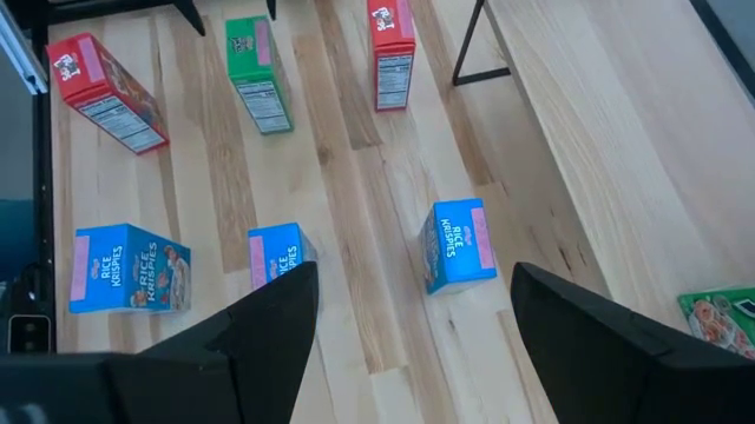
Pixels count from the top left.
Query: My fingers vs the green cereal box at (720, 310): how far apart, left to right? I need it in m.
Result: right: 0.220m
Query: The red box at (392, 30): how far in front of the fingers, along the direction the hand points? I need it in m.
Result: 0.337m
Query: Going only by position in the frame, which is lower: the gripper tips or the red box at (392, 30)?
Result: the gripper tips
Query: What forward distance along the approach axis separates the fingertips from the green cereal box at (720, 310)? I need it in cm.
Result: 12.4cm
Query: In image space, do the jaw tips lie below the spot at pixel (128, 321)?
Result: no
